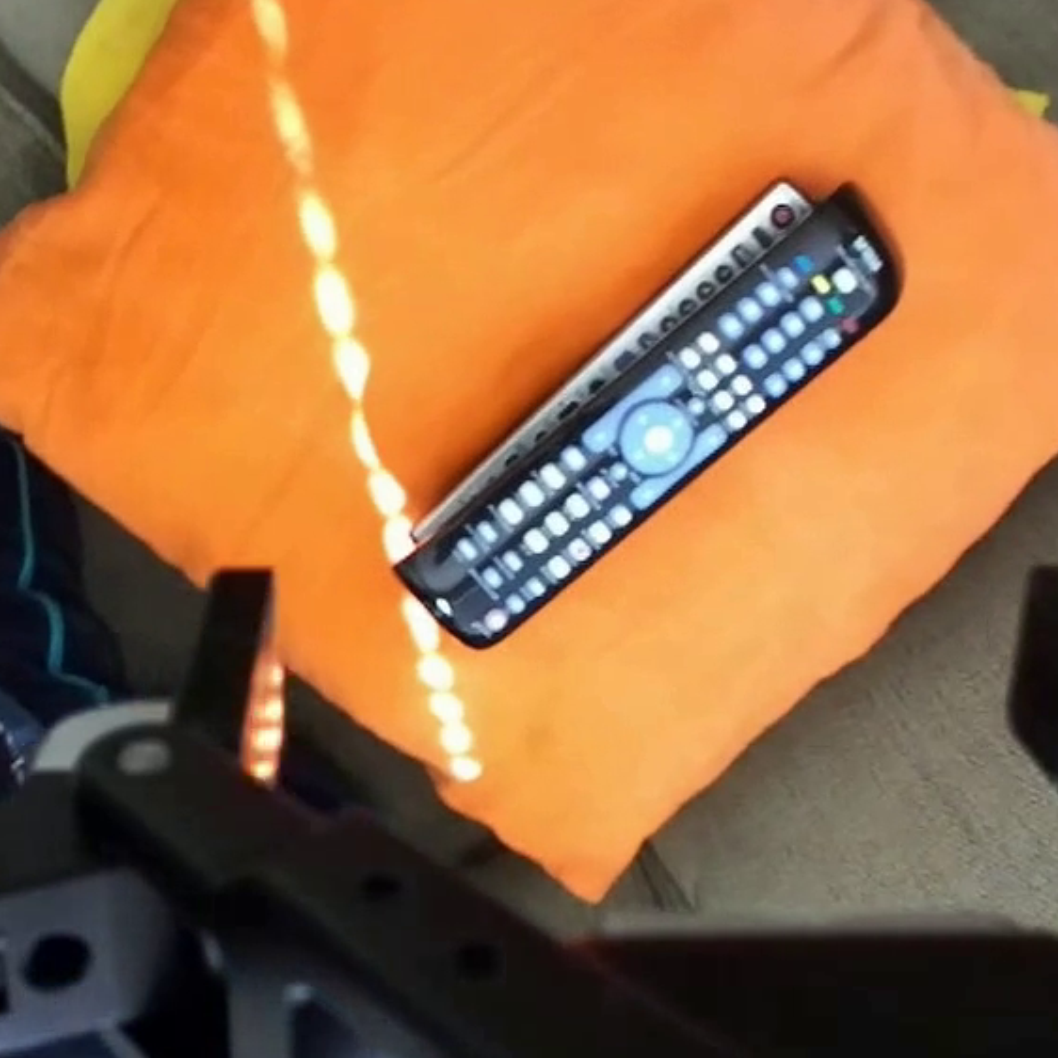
To set a sponge in the same half of the image as the black remote control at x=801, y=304, should the robot put it in the right or left half? Answer: right
Suppose the photo fades out column by column, beginning on the left. Is the black remote control gone before the middle of the picture? Answer: no
